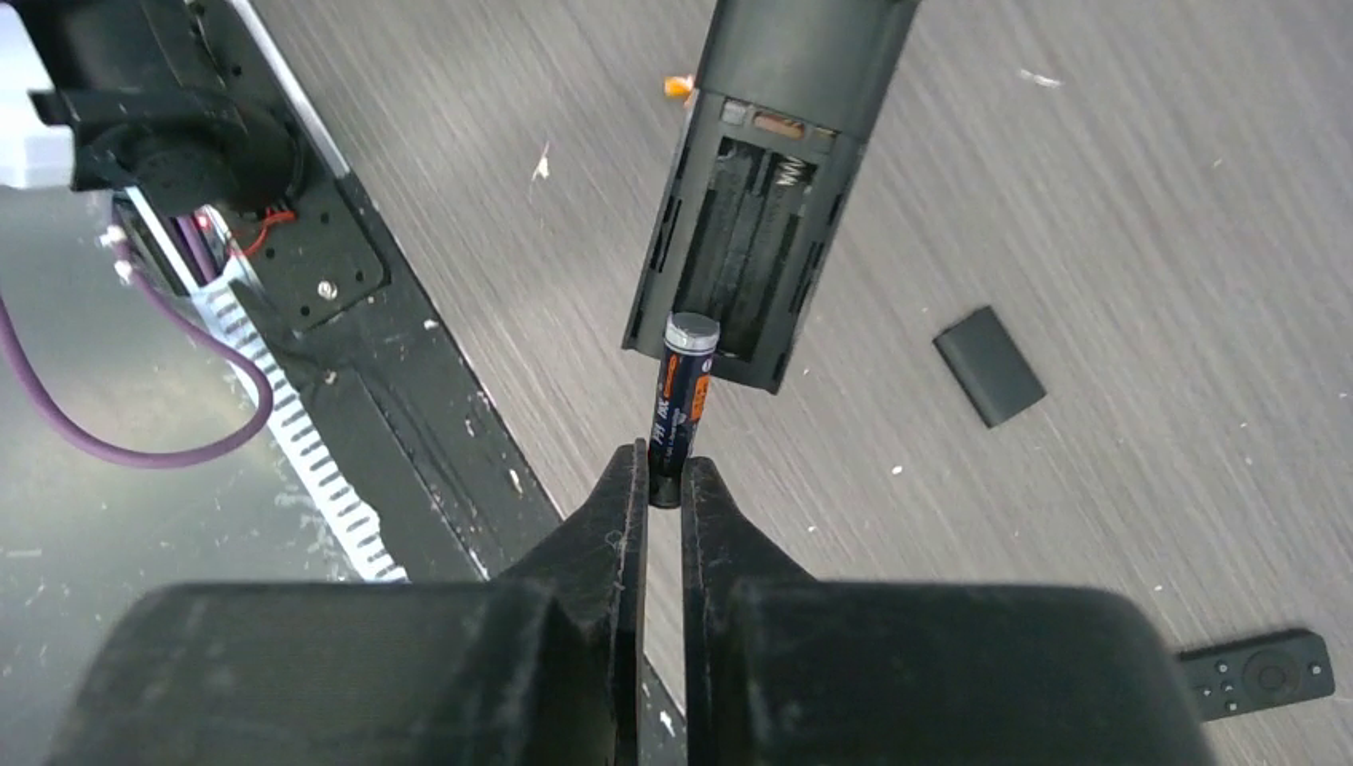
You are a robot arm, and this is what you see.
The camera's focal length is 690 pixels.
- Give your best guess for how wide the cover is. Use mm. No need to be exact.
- 40 mm
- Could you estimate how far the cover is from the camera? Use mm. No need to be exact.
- 401 mm
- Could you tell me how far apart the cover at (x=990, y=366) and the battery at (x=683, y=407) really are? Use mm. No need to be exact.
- 325 mm
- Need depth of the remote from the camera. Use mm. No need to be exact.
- 154 mm
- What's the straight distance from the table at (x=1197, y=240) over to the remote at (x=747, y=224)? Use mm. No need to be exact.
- 379 mm
